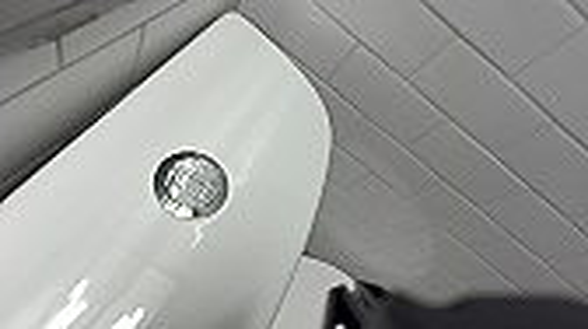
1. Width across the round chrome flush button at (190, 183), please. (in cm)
The round chrome flush button at (190, 183) measures 5.3 cm across.
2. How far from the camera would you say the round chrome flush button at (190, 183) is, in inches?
The distance between the lens and the round chrome flush button at (190, 183) is 9.7 in.
